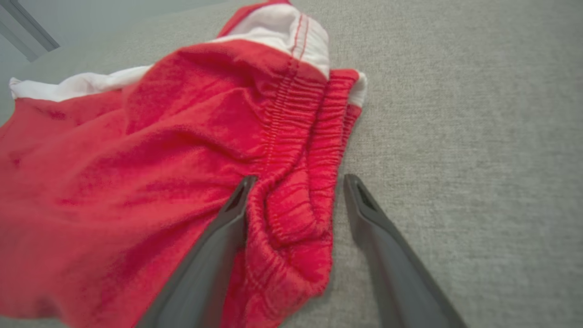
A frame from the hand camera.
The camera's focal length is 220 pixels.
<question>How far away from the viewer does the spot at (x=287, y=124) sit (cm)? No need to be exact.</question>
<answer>About 10 centimetres</answer>
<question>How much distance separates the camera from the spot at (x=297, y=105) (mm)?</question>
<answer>About 95 millimetres</answer>
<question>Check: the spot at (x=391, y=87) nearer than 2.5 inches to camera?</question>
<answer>Nope</answer>
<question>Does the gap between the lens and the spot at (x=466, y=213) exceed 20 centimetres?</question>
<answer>Nope</answer>
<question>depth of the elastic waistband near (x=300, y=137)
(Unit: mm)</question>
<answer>About 96 millimetres</answer>
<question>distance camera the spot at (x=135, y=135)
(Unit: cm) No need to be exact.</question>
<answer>About 10 centimetres</answer>
